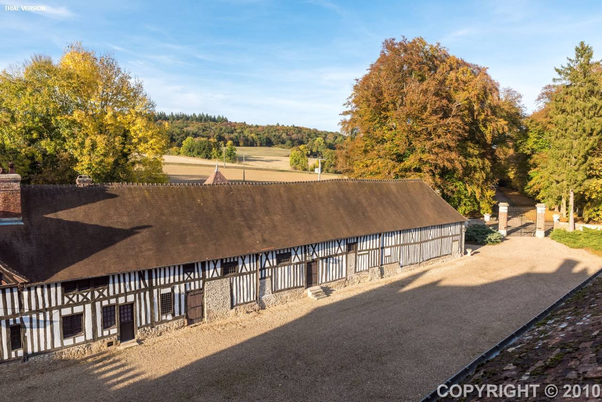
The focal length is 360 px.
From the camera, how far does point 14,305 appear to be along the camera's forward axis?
1045 centimetres

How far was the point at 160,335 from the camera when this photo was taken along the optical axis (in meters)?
12.9

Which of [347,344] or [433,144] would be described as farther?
[433,144]

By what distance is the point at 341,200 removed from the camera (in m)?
20.0

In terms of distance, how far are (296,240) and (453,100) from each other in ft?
67.6

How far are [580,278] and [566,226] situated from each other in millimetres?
14579

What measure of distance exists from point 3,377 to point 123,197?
6518mm

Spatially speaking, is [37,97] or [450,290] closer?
[450,290]

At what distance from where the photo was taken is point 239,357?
11523mm

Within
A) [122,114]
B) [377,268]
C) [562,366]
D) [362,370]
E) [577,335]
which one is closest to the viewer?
[562,366]

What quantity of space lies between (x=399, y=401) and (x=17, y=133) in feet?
79.7

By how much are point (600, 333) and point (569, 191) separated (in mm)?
30292

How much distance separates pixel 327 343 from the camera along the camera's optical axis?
1246 cm

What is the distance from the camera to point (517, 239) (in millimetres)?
29344

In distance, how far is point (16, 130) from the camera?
2116cm

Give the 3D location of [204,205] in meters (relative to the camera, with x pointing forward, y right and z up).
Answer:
(15.63, -4.12, -0.21)

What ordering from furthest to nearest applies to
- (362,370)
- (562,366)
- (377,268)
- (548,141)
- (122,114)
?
(548,141) → (122,114) → (377,268) → (362,370) → (562,366)

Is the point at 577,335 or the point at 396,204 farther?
the point at 396,204

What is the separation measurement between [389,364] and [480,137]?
25237 millimetres

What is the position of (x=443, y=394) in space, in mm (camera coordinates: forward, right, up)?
(5312, 2073, -2813)

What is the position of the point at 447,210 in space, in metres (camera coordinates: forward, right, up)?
(24.00, 9.61, -0.60)

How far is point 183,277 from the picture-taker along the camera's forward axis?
1323 centimetres

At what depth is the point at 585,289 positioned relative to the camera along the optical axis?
8.37 meters
